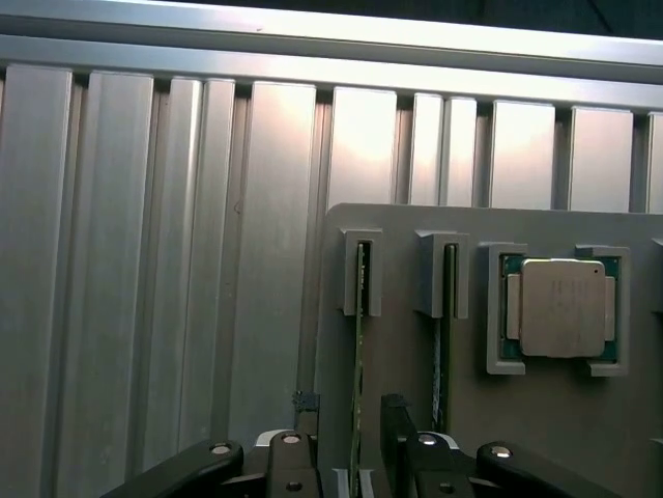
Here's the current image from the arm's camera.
Q1. Depth to the square silver processor near x=563, y=305, please. Measure in millimeters.
A1. 178

Q2. Say the depth of the grey plastic holder tray near x=593, y=419. Measure in millimeters.
A2. 191

Q3. Can I get the width of the square silver processor near x=563, y=305 in millimeters?
A3. 38

